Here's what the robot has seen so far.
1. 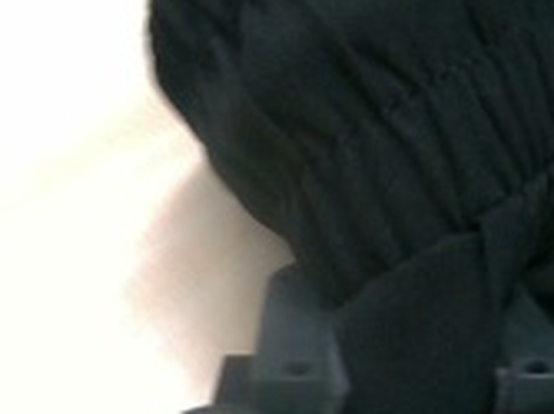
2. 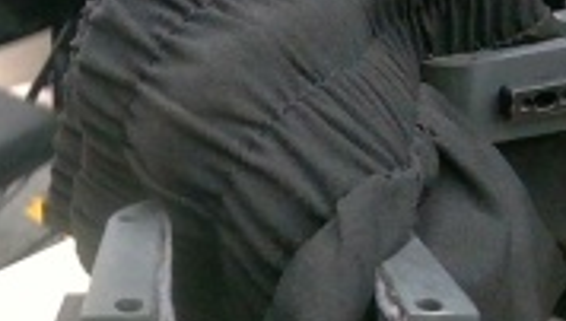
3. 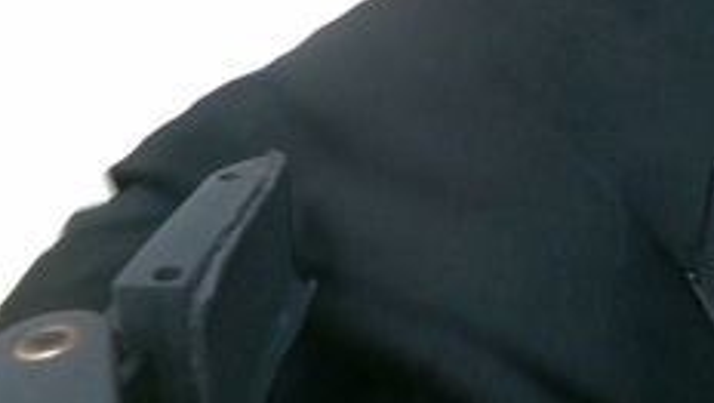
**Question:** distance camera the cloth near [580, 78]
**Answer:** 6.2 inches

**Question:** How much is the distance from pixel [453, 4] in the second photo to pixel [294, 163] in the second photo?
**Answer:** 3.2 inches

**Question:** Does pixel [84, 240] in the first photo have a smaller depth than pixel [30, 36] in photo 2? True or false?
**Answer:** true

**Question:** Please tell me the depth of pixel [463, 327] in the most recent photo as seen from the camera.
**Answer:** 4.2 inches

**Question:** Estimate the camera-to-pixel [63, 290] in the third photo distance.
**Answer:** 4.5 inches

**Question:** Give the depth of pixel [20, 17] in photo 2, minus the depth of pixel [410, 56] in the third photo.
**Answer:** 36.9 inches

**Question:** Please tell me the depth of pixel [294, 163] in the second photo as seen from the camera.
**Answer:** 4.5 inches

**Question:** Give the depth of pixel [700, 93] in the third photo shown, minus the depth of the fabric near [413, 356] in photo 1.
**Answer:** 3.0 inches

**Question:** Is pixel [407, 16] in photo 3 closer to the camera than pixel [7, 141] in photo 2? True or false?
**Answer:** true

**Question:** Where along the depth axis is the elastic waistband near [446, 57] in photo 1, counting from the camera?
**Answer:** 3.4 inches

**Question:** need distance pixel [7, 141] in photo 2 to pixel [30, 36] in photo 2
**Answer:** 7.4 inches

